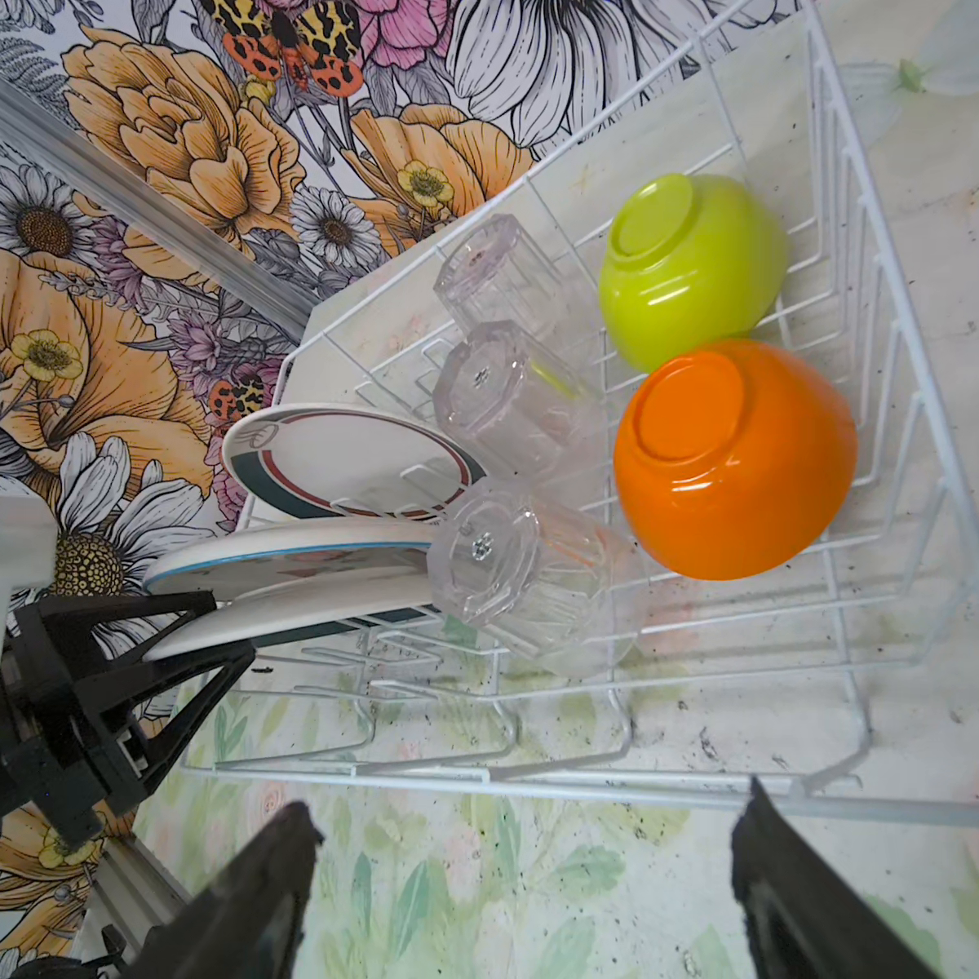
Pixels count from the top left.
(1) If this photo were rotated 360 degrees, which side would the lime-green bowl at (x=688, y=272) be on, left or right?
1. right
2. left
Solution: 1
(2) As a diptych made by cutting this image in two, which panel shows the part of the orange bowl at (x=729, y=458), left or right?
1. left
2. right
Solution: 2
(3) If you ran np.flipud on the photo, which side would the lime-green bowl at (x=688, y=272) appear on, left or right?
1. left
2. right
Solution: 2
